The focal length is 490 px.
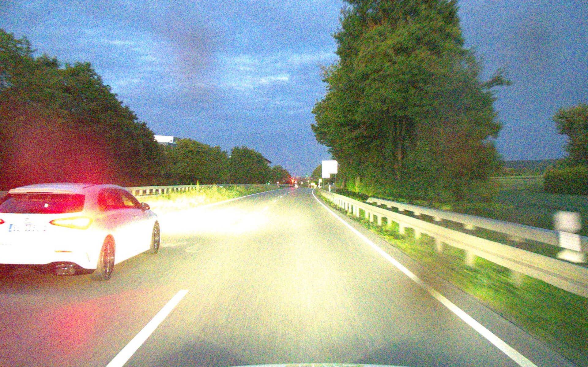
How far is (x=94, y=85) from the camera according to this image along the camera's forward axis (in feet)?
153

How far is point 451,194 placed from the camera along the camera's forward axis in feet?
55.8

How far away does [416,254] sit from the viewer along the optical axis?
10.7m

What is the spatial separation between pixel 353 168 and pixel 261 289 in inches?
1500

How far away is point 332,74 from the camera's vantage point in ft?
110

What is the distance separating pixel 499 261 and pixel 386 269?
6.59 ft

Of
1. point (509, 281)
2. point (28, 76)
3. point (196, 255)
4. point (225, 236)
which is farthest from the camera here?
point (28, 76)

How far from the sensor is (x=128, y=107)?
57.9 m

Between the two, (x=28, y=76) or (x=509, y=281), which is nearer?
(x=509, y=281)

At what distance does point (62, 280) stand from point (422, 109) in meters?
15.2

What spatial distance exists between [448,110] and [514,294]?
12152mm

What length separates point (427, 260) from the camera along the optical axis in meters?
9.95

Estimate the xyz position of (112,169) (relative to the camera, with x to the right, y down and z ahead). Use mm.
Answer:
(-21921, -1188, 58235)

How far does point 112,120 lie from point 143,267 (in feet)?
137

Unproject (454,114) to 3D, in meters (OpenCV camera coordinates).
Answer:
(5.89, -2.39, 18.77)

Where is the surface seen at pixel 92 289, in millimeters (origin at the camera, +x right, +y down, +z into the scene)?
(-2842, 1432, 6812)

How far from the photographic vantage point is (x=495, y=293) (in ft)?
21.6

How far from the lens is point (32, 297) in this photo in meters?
6.25

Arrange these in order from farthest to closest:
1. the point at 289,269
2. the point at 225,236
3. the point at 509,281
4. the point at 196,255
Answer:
the point at 225,236 → the point at 196,255 → the point at 289,269 → the point at 509,281

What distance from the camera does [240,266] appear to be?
8798 mm

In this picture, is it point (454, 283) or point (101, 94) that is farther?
point (101, 94)

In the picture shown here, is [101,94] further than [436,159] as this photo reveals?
Yes

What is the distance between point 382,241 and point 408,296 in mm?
6286
